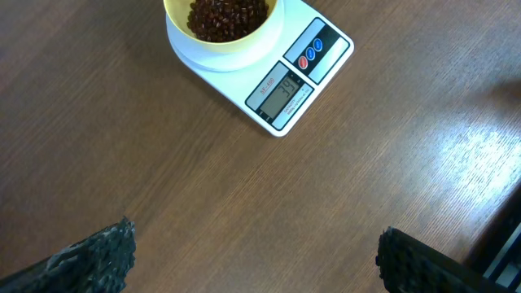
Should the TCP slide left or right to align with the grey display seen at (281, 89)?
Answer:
Right
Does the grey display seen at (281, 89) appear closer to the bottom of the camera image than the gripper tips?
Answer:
No
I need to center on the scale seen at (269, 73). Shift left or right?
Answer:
Right
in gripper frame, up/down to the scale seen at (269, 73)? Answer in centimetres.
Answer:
Up by 1.2 cm
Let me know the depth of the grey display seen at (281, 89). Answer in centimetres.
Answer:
31.7 cm
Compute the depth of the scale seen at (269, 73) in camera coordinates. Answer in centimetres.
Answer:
31.7 cm
